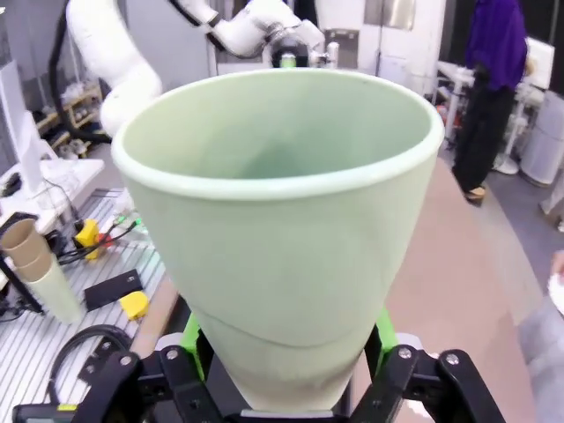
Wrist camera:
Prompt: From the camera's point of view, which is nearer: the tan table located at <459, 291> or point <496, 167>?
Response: The tan table located at <459, 291>.

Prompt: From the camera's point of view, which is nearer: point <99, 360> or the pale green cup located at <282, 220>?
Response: The pale green cup located at <282, 220>.

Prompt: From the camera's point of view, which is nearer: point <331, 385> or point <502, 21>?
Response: Point <331, 385>.

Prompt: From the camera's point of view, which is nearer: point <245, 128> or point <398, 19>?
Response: Point <245, 128>.

